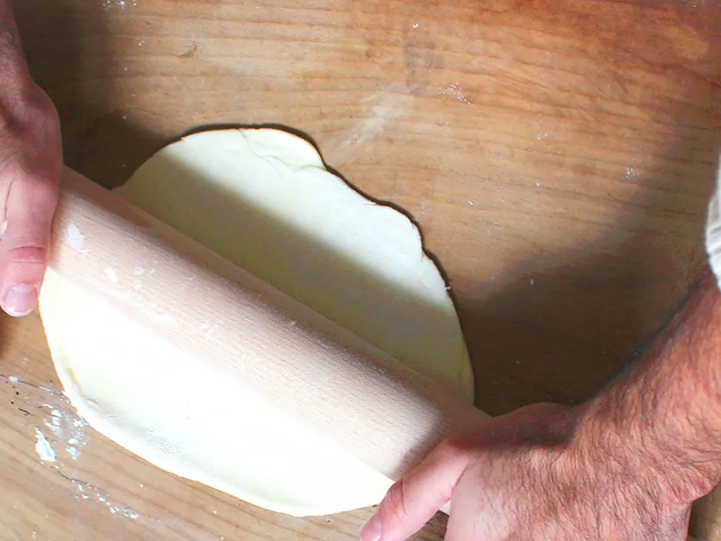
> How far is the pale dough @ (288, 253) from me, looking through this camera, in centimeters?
The camera is 64.4 cm from the pale dough @ (288, 253).
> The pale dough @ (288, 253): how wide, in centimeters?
Somewhere near 21.2 cm.
